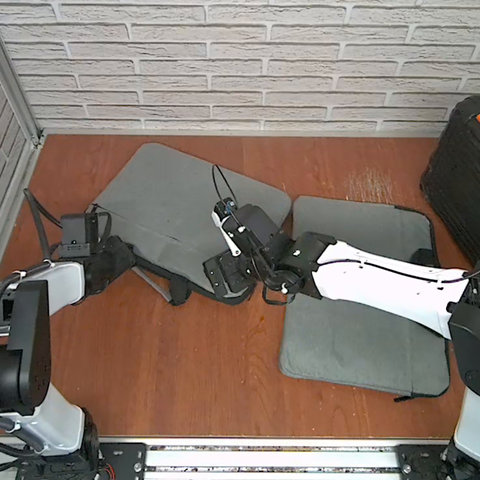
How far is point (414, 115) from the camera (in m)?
1.24
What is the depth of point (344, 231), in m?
1.01
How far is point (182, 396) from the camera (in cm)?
83.1
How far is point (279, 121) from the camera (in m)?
1.24
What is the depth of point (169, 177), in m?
1.10
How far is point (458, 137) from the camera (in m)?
0.92
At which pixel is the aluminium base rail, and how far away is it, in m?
(183, 470), 0.765 m
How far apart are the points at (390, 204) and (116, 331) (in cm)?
65.2
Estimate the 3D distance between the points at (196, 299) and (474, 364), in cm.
56.2
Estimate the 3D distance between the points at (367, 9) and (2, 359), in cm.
91.9
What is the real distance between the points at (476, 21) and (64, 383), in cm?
110.3
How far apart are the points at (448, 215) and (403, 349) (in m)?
0.32
